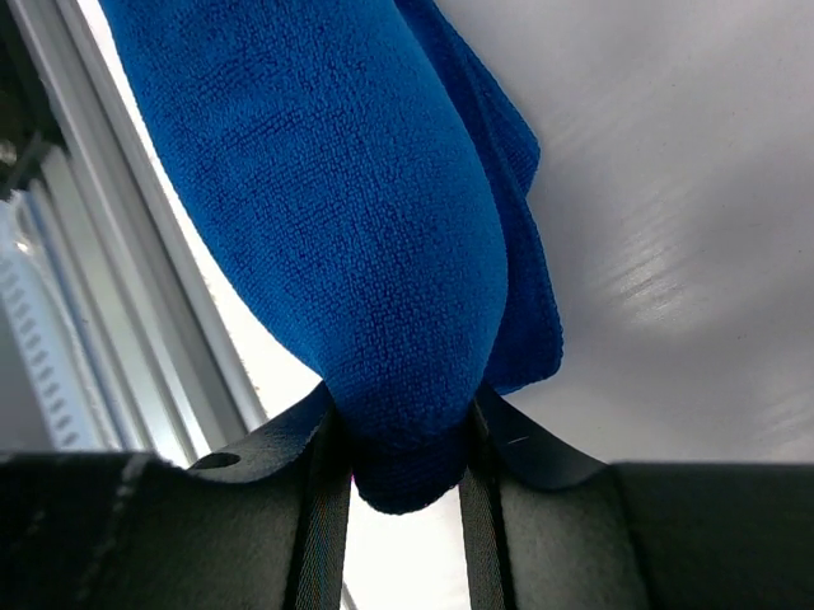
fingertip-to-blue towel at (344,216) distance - 6.0 centimeters.
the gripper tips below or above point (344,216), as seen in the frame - Below.
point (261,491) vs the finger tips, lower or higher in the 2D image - Lower.
